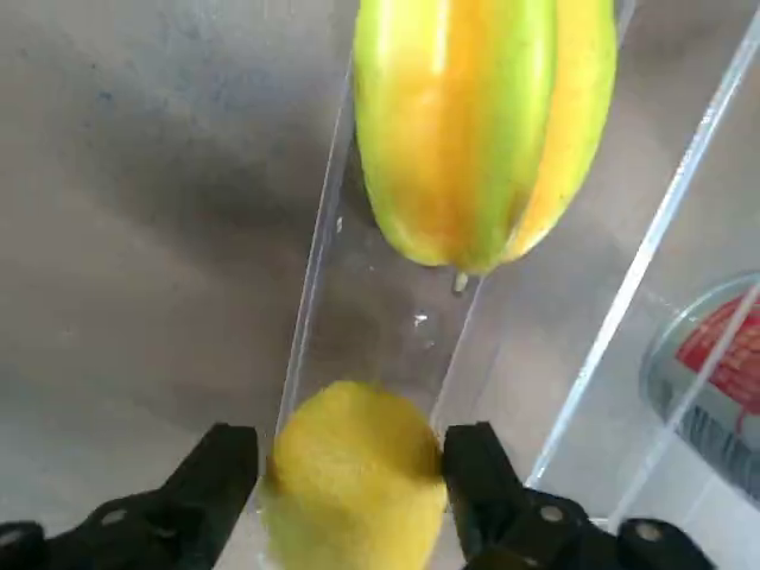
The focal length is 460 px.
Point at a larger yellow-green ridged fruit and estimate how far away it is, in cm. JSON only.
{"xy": [481, 118], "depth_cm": 10.7}
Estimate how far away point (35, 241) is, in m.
0.157
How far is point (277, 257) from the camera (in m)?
0.175
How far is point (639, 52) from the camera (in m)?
0.167
